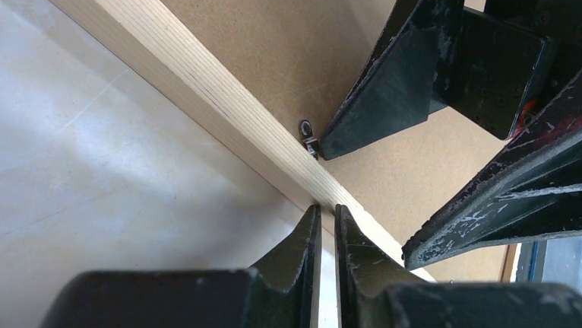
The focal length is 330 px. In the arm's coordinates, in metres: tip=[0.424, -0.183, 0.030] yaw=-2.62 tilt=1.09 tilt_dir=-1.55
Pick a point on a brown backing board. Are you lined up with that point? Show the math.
Brown backing board: at (292, 38)
Spot straight below the gripper: (327, 214)
Offset right in the image ≈ -0.013 m
Offset up in the image ≈ 0.080 m
Image right, in the arm's axes = (cos(yaw), sin(yaw)) = (cos(-2.62), sin(-2.62)) = (-0.867, -0.498)
Image up, in the arm's axes = (-sin(yaw), cos(yaw)) = (0.498, -0.867)
Move = offset right · image right + offset up · image up = -0.013 · (-0.867, -0.498) + 0.080 · (0.498, -0.867) = (0.051, -0.063) m
Target = tip + move = (0.424, -0.183) + (0.051, -0.063) = (0.475, -0.246) m
Distance to move = √(0.051² + (-0.063)²) = 0.081 m
Lined up (within 0.02 m)? 0.081 ≥ 0.02, so no
